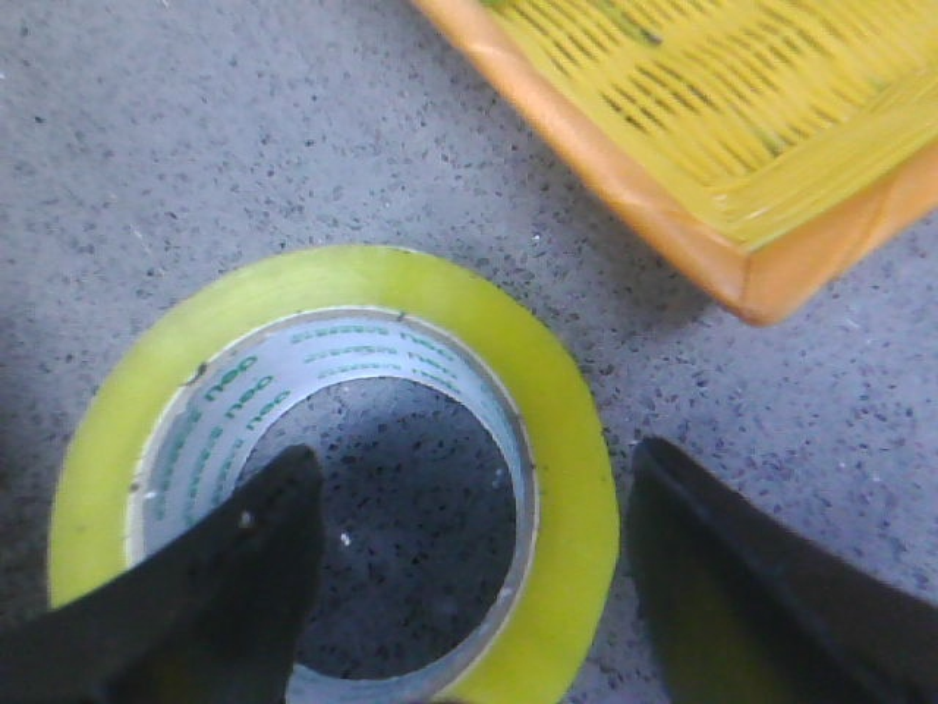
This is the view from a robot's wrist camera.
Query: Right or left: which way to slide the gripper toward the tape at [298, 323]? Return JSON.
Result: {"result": "left"}
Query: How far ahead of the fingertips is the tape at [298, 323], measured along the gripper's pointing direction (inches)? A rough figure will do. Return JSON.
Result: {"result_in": 2}
